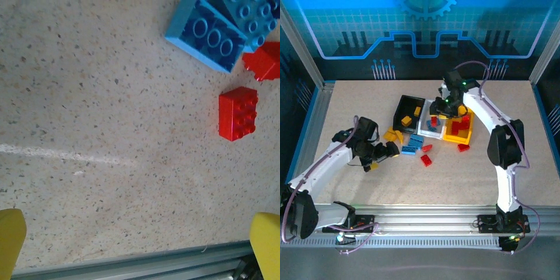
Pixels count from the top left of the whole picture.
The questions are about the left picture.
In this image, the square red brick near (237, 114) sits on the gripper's right.
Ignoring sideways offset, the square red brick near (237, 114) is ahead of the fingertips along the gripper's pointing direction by 5.7 inches.
